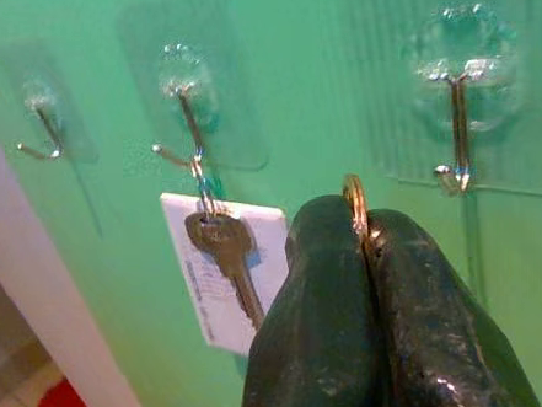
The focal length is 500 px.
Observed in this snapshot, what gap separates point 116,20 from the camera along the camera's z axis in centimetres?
15.6

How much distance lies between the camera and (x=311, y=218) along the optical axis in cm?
8.8

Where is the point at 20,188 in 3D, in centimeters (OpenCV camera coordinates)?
(-14.4, -0.9, 29.9)

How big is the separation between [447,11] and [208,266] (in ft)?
0.413

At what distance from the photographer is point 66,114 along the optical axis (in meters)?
0.208

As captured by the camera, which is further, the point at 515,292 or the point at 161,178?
the point at 161,178

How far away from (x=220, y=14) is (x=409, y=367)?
104 millimetres

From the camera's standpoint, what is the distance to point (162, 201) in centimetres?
18.4

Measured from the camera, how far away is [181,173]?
0.178m

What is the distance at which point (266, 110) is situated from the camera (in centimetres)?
13.8

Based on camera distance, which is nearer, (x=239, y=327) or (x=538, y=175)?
(x=538, y=175)

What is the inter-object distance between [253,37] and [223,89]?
21 millimetres

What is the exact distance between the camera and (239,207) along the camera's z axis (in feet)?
0.538

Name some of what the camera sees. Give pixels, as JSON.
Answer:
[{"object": "clear adhesive hook", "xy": [460, 143]}]

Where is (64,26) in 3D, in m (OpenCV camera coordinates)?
(-0.070, -0.061, 0.175)

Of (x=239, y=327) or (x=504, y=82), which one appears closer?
(x=504, y=82)

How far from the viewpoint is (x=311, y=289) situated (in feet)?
0.218
